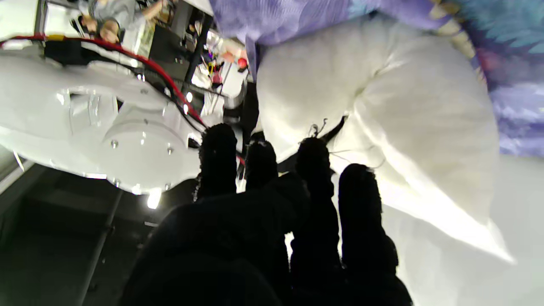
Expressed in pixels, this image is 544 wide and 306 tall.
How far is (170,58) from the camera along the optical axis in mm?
1028

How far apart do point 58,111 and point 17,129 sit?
0.041 metres

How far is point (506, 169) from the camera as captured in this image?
1.365ft

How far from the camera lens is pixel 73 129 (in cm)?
19.5

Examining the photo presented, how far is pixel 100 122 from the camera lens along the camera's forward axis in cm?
20.7

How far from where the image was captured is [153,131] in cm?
19.3

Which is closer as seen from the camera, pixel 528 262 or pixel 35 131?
pixel 35 131

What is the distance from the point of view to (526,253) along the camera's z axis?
35.0cm

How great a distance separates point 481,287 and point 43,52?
646 mm

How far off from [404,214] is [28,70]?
2.106 ft

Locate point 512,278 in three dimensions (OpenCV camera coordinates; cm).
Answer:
(38.2, 18.0, 35.2)

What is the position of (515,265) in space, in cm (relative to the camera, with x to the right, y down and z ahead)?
(39.0, 16.1, 35.5)

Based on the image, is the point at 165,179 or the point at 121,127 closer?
the point at 121,127

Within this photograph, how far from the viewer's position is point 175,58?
105.5 cm

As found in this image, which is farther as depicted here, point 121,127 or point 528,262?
point 528,262

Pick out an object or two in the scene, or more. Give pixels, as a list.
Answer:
- pillow [382,97]

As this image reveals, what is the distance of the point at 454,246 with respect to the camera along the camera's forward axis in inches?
16.75
